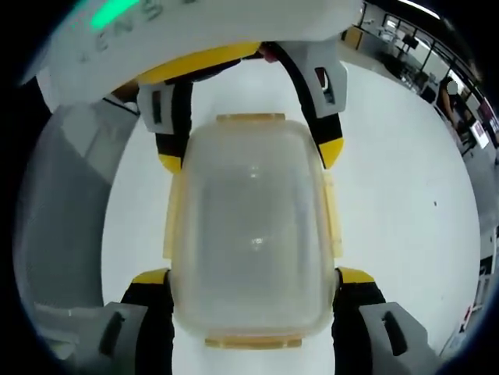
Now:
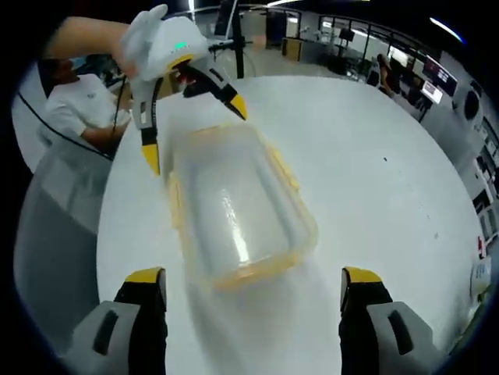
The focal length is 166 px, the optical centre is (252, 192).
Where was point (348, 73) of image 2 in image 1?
[402, 78]
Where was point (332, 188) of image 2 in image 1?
[385, 225]
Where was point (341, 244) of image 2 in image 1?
hidden
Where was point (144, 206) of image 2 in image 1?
[168, 188]
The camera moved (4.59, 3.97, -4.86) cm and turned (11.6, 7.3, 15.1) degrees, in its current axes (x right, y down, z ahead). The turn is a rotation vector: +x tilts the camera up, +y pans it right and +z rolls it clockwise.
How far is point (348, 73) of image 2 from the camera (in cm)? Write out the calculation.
In image 1: (402, 78)
Lens distortion: too large to triangulate
Estimated depth ~ 311.9 cm
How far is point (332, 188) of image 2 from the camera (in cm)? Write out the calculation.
In image 1: (385, 225)
Lens distortion: too large to triangulate
Estimated depth ~ 23.1 cm
